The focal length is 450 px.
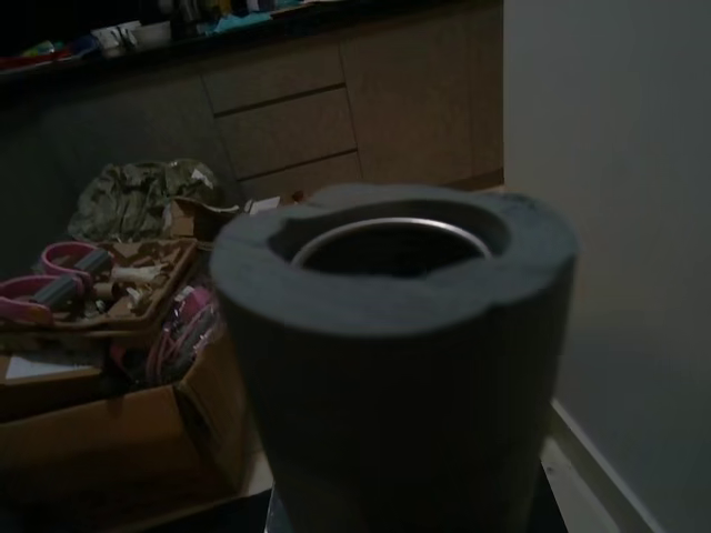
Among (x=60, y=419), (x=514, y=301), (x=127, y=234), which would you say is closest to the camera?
(x=514, y=301)

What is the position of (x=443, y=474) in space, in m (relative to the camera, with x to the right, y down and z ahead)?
(0.012, 0.029, 0.060)

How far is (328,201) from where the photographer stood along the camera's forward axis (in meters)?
0.083

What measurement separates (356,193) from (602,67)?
52.5cm

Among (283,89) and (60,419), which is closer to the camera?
(60,419)

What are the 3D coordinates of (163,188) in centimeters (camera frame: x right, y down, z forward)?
(-54.6, -20.6, 127.8)

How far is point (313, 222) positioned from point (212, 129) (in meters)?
1.453

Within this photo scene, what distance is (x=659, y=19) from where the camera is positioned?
1.338 feet

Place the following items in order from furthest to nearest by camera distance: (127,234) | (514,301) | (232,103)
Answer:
(232,103), (127,234), (514,301)

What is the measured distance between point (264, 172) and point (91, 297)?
77.0 cm

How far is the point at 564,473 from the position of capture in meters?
0.801

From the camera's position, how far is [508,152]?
2.429ft

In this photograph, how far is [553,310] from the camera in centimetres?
6.1

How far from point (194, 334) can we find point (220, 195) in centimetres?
55.0

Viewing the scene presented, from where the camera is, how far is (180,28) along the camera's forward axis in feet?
4.651

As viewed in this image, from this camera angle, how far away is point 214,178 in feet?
4.199

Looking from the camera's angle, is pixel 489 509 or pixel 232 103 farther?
pixel 232 103

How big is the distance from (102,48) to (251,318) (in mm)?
1641

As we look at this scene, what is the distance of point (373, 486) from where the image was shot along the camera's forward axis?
0.199 feet

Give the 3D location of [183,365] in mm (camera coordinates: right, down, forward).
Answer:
(-311, 192, 813)

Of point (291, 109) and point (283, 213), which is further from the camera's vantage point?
point (291, 109)

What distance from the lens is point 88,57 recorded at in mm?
1334

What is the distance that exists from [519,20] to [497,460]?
69.0cm
